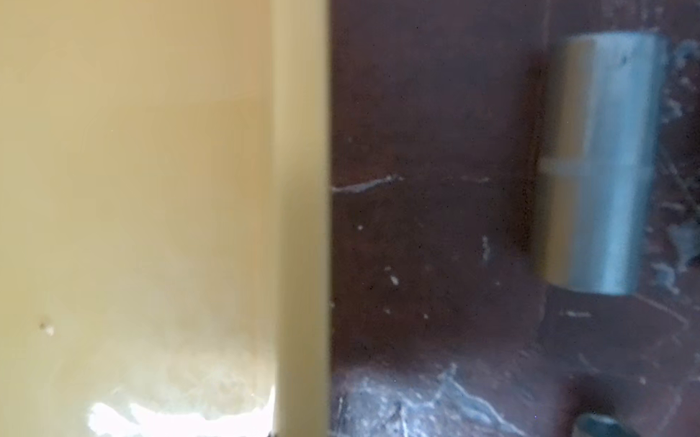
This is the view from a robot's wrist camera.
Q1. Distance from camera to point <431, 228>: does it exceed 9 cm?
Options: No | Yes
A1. Yes

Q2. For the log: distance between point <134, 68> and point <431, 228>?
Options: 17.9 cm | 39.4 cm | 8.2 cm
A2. 8.2 cm

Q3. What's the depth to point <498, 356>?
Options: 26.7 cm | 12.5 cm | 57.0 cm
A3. 12.5 cm

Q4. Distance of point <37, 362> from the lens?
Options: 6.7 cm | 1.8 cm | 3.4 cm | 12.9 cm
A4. 12.9 cm

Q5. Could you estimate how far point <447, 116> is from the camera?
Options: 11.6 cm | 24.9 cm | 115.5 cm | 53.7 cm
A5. 11.6 cm

